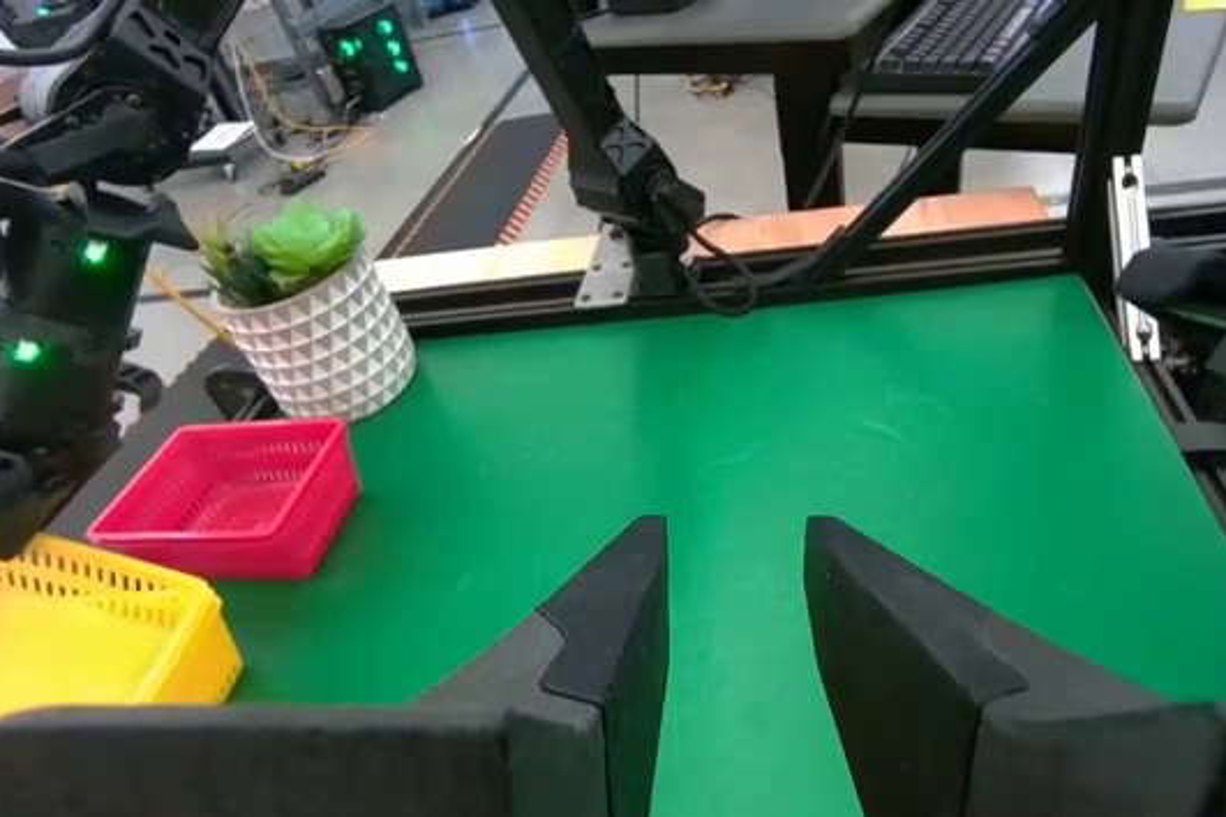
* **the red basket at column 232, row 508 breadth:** 163 millimeters
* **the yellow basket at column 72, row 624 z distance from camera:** 464 millimeters
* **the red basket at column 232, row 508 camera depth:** 582 millimeters
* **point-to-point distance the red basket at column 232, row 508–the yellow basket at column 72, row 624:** 136 millimeters
